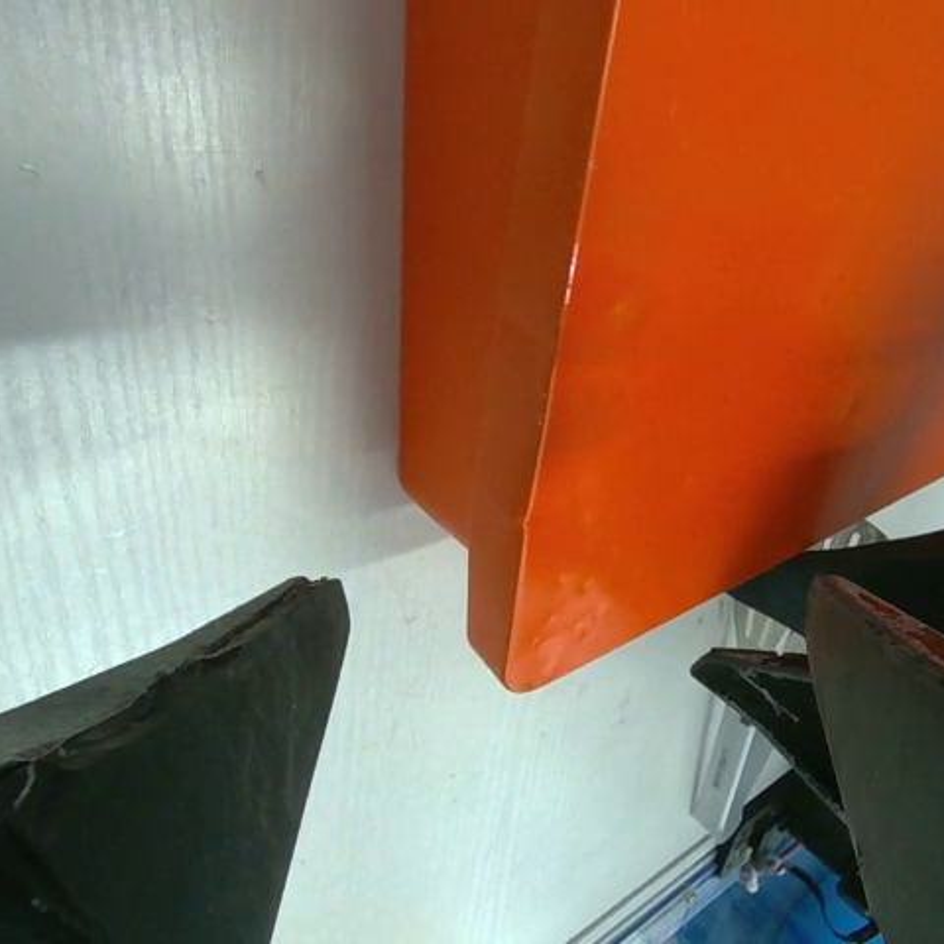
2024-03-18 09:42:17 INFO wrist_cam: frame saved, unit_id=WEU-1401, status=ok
[request] What lateral correction lines the TCP up with the orange box at pixel (x=834, y=236), in centimeters? Round it.
[reply] From here, 6 centimetres to the right.
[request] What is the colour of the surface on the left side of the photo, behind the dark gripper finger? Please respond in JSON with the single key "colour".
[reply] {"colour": "white"}
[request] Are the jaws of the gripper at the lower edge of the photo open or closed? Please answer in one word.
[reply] Open
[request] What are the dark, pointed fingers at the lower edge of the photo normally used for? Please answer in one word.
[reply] Gripping
[request] Tell me how much farther the gripper must advance to line up with the orange box at pixel (x=834, y=236). (in centimeters) Round it.
[reply] 9 centimetres along the approach axis.
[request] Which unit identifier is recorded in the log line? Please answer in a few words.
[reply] WEU-1401
